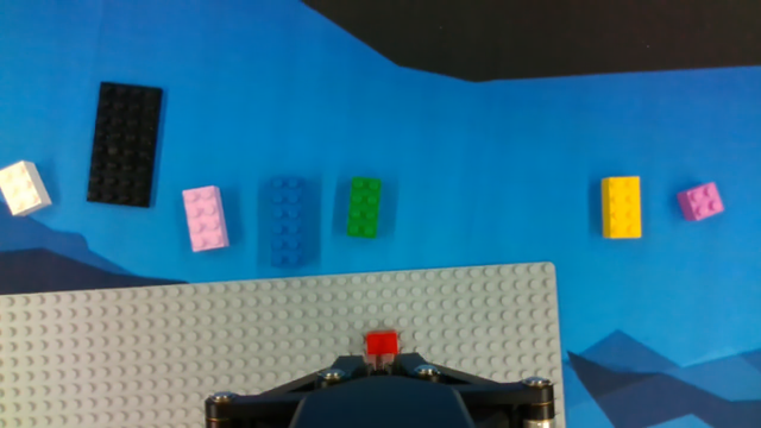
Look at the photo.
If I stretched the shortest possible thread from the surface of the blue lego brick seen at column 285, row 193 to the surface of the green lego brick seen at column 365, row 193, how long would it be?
25 millimetres.

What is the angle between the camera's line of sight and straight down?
2°.

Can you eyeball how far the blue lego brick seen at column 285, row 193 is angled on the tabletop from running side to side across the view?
90°.

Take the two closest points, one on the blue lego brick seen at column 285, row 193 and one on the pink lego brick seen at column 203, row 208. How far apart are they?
21 millimetres.

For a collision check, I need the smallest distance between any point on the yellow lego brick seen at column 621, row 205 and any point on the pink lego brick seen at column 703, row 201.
24 millimetres.

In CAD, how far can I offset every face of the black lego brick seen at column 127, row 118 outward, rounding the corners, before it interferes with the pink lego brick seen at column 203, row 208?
20 millimetres.

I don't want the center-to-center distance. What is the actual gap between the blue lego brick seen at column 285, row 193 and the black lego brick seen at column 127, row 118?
61 millimetres.

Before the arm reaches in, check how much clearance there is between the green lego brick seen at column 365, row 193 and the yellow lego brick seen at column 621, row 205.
118 millimetres.

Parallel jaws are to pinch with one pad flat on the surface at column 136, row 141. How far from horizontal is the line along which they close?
89°.

